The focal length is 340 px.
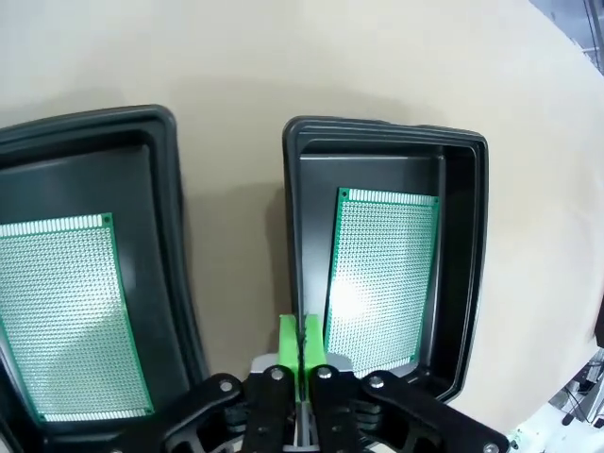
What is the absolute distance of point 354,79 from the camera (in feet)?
0.628

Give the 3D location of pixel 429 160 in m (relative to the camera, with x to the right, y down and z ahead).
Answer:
(0.073, -0.040, 0.183)

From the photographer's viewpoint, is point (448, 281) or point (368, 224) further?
point (448, 281)

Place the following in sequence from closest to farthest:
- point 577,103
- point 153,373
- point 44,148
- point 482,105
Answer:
point 44,148 < point 153,373 < point 482,105 < point 577,103

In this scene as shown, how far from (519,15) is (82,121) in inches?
15.81

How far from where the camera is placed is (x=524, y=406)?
0.386 meters

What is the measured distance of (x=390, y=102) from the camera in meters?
0.204

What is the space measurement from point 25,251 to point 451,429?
19.2cm

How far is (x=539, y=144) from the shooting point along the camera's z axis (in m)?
0.289

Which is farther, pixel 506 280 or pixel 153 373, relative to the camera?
pixel 506 280

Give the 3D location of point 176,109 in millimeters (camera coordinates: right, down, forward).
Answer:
(-63, -60, 154)

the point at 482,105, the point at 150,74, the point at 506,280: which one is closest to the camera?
the point at 150,74

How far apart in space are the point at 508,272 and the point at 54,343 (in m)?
0.367

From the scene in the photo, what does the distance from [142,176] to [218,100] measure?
54 mm

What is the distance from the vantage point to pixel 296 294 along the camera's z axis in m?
0.132

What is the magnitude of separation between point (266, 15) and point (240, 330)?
0.180 metres

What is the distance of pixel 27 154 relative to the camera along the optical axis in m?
0.109

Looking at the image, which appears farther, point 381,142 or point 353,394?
point 381,142

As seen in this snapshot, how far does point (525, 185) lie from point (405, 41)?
7.44 inches

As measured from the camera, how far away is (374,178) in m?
0.171

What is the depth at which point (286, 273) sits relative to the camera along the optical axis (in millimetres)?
193

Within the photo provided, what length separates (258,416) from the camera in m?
0.087

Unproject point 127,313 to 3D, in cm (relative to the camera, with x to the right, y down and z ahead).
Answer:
(-9.0, 4.3, 15.6)
